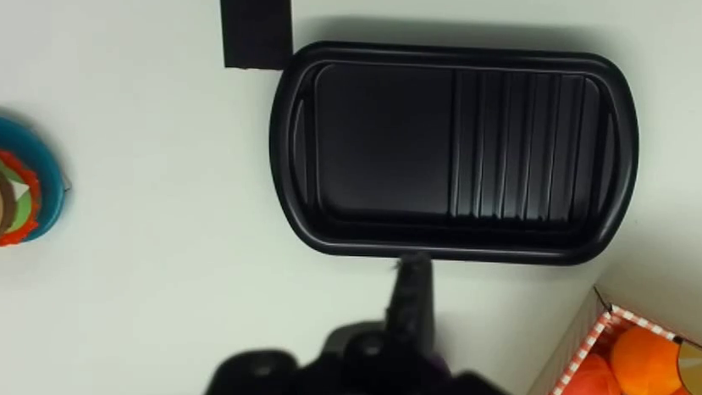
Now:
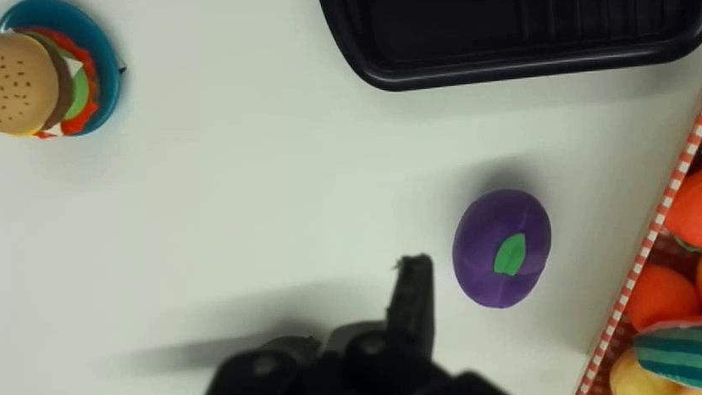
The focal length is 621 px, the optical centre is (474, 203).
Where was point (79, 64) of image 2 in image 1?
[24, 187]
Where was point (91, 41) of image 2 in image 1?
[37, 160]
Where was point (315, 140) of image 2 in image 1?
[249, 275]
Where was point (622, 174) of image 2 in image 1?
[521, 339]
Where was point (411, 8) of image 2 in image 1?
[353, 180]
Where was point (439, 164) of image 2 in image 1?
[362, 311]
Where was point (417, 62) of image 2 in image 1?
[353, 228]
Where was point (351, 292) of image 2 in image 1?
out of view
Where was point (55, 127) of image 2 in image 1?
out of view
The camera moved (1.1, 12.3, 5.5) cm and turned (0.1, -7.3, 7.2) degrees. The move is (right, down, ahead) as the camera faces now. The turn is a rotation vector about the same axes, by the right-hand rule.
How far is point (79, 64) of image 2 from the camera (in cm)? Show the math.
Match in image 1: (24, 187)
Lens distortion: small
Without the rotation = (24, 187) rotated by (-0.1, 7.3, -7.2) degrees = (136, 237)
Disparity in y = 237 - 64 = 173 px
Pixels from centre = 237 - 203 = 34 px
Depth = (focal length · move down - pixels from centre · move ahead) / disparity = (621 · 12.3 - 34 · 5.5) / 173 = (7638.3 - 187) / 173 = 7451.3 / 173 = 43.1 cm
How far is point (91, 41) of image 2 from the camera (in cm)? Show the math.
Match in image 1: (37, 160)
Lens distortion: small
Without the rotation = (37, 160) rotated by (-0.1, 7.3, -7.2) degrees = (144, 211)
Disparity in y = 211 - 41 = 170 px
Pixels from centre = 211 - 203 = 8 px
Depth = (focal length · move down - pixels from centre · move ahead) / disparity = (621 · 12.3 - 8 · 5.5) / 170 = (7638.3 - 44) / 170 = 7594.3 / 170 = 44.7 cm
